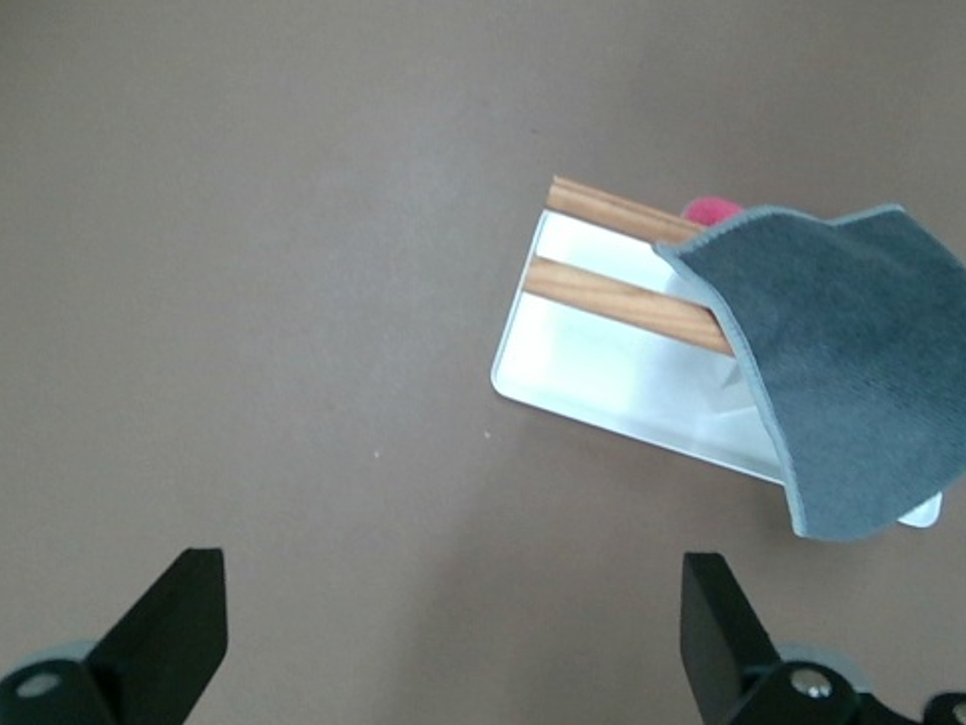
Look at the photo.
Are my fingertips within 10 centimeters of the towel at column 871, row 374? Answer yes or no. no
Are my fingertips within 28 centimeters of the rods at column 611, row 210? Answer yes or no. yes
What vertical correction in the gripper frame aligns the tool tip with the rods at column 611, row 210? up by 7.5 centimeters
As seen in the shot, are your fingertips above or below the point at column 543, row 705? above
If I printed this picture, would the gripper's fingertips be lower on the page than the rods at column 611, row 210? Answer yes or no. yes
